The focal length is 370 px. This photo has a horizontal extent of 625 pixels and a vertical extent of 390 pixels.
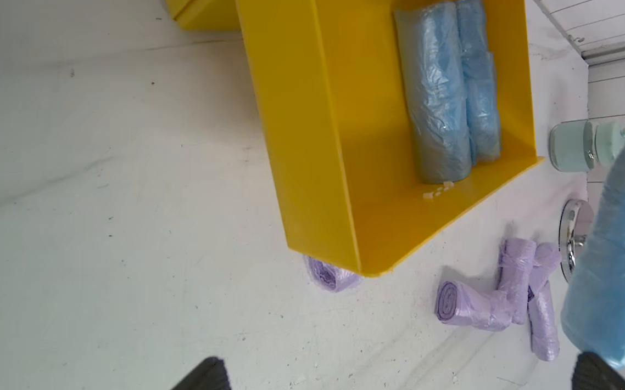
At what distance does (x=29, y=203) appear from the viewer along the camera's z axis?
205 mm

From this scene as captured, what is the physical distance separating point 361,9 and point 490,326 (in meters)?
0.342

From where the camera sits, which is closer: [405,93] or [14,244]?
[14,244]

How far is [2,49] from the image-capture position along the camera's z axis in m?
0.196

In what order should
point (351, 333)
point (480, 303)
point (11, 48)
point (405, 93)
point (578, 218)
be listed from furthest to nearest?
point (578, 218) → point (480, 303) → point (351, 333) → point (405, 93) → point (11, 48)

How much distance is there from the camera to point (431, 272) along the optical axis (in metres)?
0.376

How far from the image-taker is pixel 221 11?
0.207 metres

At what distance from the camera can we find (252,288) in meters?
0.267

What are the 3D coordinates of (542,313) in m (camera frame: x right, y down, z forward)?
(0.319, 0.155, 0.475)

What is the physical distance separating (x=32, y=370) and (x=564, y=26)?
82.7 cm

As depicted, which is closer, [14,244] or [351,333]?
[14,244]

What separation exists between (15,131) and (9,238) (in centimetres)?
4.6

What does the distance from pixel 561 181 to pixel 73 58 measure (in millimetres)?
665

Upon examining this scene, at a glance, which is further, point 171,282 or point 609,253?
point 171,282

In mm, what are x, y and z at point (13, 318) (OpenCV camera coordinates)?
(-130, 50, 205)

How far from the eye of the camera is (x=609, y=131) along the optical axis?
469 mm

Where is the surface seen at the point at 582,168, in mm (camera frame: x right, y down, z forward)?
(429, -38, 516)

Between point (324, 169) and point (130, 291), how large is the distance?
0.139 m

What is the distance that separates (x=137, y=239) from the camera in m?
0.230

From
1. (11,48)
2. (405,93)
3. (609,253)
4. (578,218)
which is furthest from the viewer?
(578,218)

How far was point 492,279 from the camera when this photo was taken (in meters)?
0.447

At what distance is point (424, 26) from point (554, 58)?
1.690 feet

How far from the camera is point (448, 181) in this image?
230 mm
